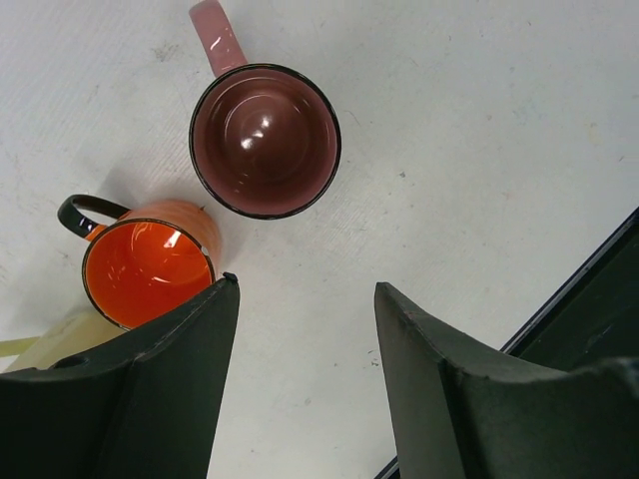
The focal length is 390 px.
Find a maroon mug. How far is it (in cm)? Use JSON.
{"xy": [266, 140], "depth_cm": 32.8}
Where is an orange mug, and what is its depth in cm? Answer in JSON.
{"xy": [149, 274], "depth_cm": 34.5}
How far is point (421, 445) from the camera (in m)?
0.083
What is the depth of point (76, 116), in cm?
30.9
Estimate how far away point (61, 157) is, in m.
0.317
